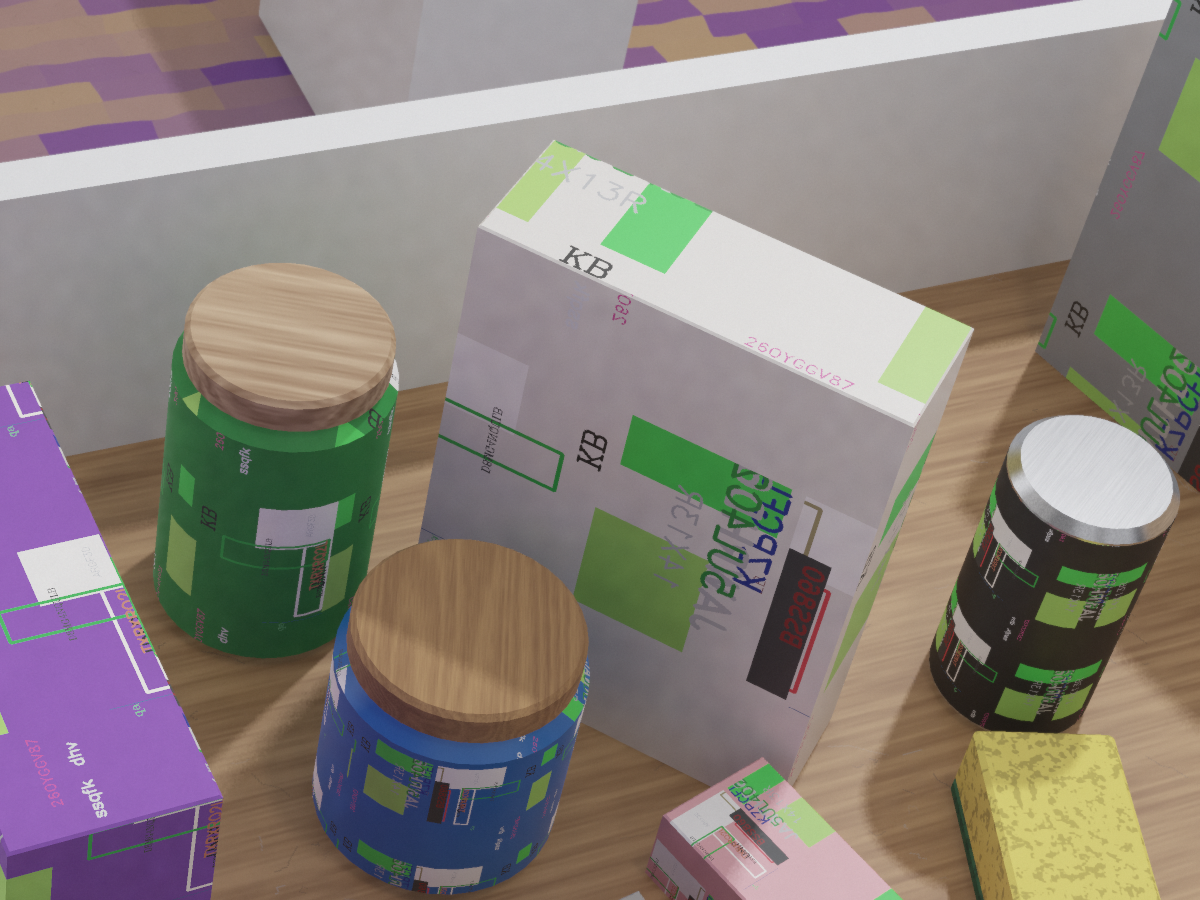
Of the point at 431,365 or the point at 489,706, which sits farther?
the point at 431,365

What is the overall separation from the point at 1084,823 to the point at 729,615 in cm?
15.7

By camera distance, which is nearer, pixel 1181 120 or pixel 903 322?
pixel 903 322

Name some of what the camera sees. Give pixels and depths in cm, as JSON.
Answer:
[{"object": "can", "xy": [1052, 574], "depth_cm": 102.0}]

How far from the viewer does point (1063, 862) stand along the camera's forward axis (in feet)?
3.294

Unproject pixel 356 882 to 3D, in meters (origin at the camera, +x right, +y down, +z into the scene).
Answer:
(-0.087, 0.154, 0.988)

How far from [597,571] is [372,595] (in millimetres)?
93

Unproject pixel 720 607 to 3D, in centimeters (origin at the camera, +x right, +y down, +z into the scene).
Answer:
(4.3, 5.6, 98.4)

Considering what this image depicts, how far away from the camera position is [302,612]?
103.1 cm

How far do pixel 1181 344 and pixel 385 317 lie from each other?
1.234 feet

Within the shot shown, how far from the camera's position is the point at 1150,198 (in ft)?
3.823

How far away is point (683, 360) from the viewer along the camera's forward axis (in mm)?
921

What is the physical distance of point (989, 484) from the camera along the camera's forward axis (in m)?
1.189

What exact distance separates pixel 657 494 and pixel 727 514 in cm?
2.7

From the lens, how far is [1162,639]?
3.746ft

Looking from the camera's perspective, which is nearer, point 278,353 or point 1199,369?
point 278,353

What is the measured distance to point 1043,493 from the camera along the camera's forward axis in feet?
3.319

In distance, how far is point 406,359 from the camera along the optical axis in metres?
1.154
